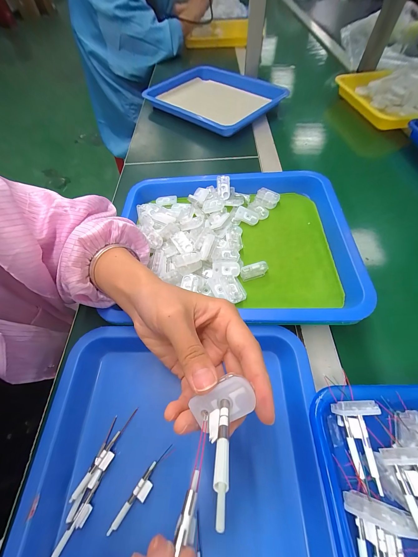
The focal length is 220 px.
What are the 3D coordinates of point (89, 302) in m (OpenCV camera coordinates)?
(-0.132, 0.026, 0.241)

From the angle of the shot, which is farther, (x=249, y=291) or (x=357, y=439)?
(x=249, y=291)

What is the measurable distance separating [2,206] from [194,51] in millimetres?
1139

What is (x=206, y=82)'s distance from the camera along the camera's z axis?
678 mm

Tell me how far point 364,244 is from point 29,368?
1.00 m

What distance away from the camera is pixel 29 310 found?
0.28 metres

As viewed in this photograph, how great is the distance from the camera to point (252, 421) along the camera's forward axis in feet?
0.73

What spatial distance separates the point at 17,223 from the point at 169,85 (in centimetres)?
72.4

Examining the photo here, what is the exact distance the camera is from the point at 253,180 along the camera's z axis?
373mm

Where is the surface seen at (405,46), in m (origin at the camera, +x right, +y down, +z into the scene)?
(0.611, -0.723, 0.678)

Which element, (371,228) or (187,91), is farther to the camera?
(371,228)

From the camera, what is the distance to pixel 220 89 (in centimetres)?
67.9

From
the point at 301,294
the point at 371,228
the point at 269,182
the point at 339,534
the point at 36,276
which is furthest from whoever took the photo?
the point at 371,228

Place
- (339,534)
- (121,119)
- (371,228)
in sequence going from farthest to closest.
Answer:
(121,119), (371,228), (339,534)

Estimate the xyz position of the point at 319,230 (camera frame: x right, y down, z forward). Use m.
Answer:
(0.167, -0.073, 0.329)

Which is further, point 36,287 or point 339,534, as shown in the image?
point 36,287

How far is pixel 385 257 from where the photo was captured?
2.612 ft

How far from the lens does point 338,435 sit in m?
0.21

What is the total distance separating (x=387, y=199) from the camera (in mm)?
674

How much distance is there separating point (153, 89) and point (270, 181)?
0.55 metres

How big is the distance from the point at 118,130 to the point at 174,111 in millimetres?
709

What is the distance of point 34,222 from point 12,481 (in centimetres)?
29.0

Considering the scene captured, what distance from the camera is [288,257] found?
12.60 inches
